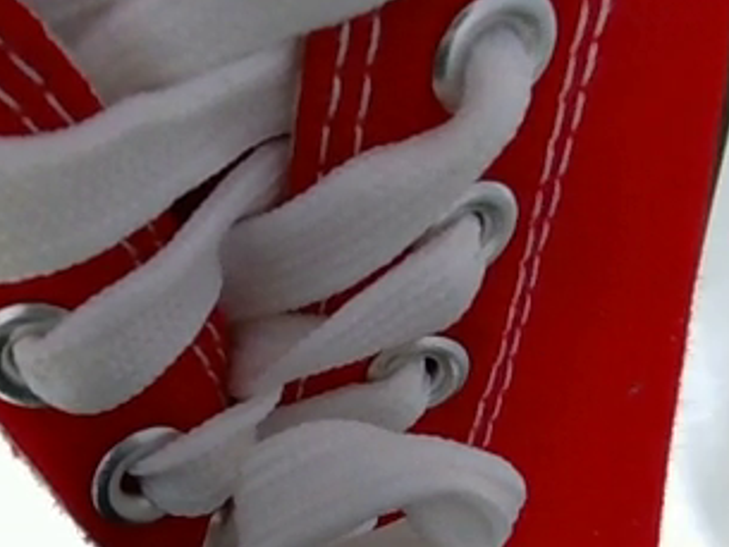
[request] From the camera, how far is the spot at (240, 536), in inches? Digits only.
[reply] 3.1
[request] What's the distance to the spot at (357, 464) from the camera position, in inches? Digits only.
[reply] 3.1
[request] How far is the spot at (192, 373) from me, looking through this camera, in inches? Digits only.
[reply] 3.0
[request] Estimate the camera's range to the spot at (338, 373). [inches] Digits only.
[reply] 3.3
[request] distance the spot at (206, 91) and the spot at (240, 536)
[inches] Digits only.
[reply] 1.4
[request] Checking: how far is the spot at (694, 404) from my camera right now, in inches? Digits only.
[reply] 6.2
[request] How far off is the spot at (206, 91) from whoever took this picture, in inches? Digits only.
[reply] 2.7
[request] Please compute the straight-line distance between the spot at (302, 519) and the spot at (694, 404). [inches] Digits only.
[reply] 3.9
